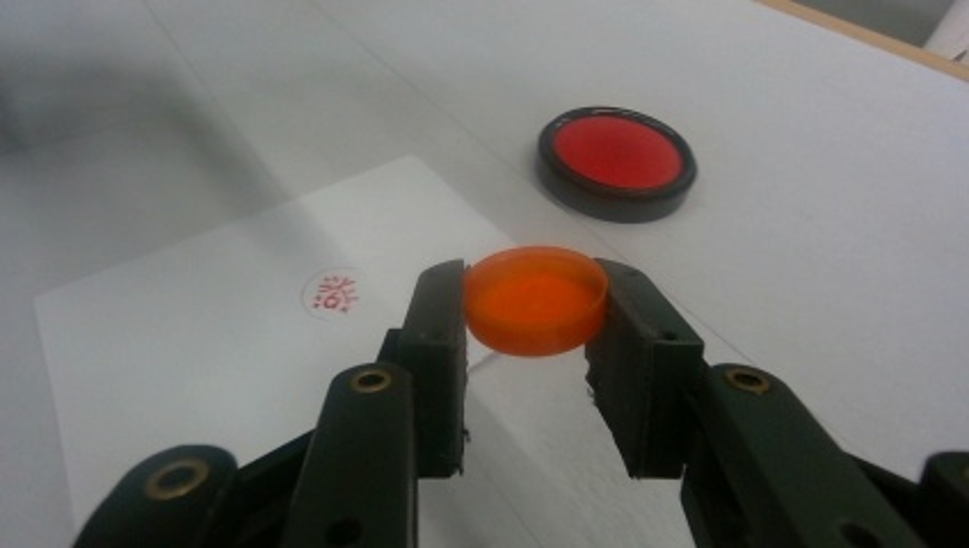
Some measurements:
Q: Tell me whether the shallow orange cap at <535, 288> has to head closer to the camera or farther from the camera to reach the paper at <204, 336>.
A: farther
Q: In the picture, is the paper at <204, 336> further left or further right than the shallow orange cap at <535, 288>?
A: left
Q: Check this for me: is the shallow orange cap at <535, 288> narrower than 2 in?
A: yep
